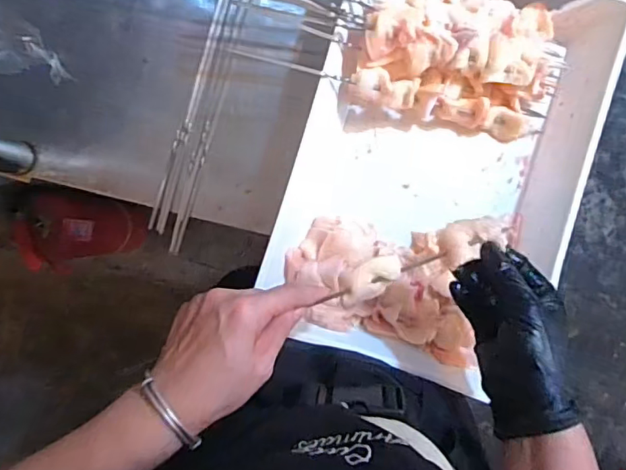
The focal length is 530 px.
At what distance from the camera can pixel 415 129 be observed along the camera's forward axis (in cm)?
53.8

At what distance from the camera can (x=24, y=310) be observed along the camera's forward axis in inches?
51.73

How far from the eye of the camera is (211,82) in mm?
552

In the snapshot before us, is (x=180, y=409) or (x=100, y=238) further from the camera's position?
(x=100, y=238)

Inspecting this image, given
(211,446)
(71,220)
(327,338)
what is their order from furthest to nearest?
(71,220) > (327,338) > (211,446)

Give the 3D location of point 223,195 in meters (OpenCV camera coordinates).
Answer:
(-0.095, -0.042, 0.556)

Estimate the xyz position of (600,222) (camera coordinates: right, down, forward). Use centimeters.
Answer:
(68.0, -3.2, 126.7)

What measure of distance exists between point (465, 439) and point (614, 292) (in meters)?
1.05

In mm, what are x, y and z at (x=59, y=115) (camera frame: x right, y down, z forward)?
(-272, -129, 558)

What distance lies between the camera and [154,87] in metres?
0.56

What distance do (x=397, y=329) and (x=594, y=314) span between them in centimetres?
95.6

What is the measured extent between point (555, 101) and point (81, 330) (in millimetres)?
1256

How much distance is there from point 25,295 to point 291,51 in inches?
41.94

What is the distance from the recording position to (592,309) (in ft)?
4.16

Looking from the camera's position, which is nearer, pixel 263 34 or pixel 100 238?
pixel 263 34

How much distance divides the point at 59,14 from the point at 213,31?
17.2 centimetres

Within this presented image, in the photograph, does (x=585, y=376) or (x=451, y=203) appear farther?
(x=585, y=376)

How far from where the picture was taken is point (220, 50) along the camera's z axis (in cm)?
55.1

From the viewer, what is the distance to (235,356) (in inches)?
13.51

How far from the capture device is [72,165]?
562 millimetres

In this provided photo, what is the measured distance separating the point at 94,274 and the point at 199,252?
26.2cm

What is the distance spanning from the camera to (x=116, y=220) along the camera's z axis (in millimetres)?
1023

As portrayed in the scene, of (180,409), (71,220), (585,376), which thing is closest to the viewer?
(180,409)
